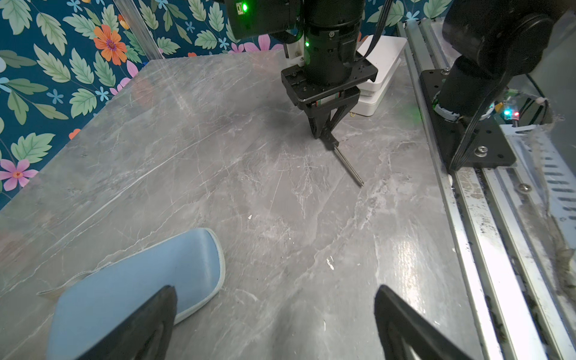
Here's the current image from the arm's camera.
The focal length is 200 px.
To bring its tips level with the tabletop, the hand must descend 13.1 centimeters.
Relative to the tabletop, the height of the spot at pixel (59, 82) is 8.2 centimeters.
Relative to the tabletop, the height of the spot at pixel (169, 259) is 3.9 centimeters.
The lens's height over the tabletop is 23.5 centimeters.
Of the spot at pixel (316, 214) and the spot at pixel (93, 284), the spot at pixel (93, 284) is higher.
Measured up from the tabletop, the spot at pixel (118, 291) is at 3.9 centimeters.
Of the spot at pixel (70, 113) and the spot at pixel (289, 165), the spot at pixel (70, 113) is higher.
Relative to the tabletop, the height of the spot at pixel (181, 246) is 3.7 centimeters.
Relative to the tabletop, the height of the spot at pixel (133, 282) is 3.9 centimeters.
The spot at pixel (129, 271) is 3.9 centimeters above the tabletop.
